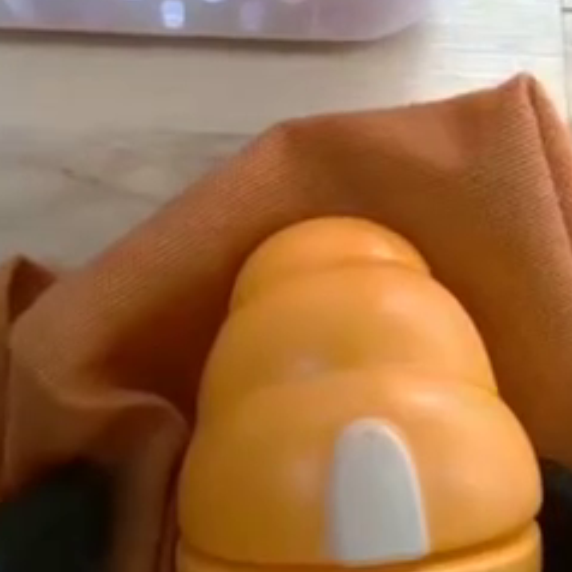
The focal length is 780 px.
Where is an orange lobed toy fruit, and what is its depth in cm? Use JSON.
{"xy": [354, 491], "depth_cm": 7.6}
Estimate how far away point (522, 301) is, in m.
0.099
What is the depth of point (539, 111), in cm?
9.9
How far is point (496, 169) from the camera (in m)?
0.097
